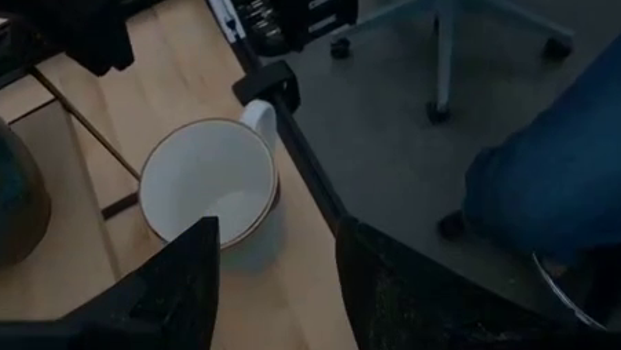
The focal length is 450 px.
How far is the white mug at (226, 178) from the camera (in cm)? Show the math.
Actual span ≈ 9.3 cm
Endpoints: (140, 207), (275, 163)
Span in the image = √((275 − 140)² + (207 − 163)²) = 142 px
Distance from the camera = focal length × actual span / span in the image = 450 × 9.3 / 142 = 29.5 cm
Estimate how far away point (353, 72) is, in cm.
145.2
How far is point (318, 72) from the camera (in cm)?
148.3
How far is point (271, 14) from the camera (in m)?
0.638
